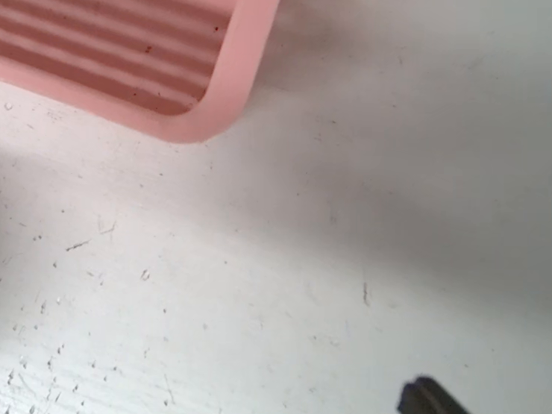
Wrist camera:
Prompt: What is the depth value of point [291, 253]?
A. 38.2 cm
B. 21.7 cm
C. 12.3 cm
D. 67.3 cm
Response: B

Prompt: Tell me the distance between point [242, 340] and point [286, 266].
A. 3.3 cm
B. 1.6 cm
Response: A

Prompt: How far away does point [420, 206] sit from the point where this was shot?
A. 22.1 cm
B. 34.7 cm
Response: A

Prompt: what is distance of point [160, 261] to the camera
A. 29.8 cm
B. 21.3 cm
C. 15.2 cm
D. 41.7 cm
Response: B

Prompt: Is the camera more than 30 cm away from point [242, 340]?
A. Yes
B. No
Response: B

Prompt: How far into the scene is point [474, 259], counting from the camera?
A. 13.3 cm
B. 22.3 cm
C. 37.3 cm
D. 8.0 cm
Response: B

Prompt: Distance of point [286, 266] from the lens?
A. 21.7 cm
B. 7.8 cm
C. 36.1 cm
D. 13.0 cm
Response: A

Prompt: Give me the depth of point [534, 322].
A. 43.2 cm
B. 22.5 cm
C. 82.9 cm
D. 159.3 cm
Response: B

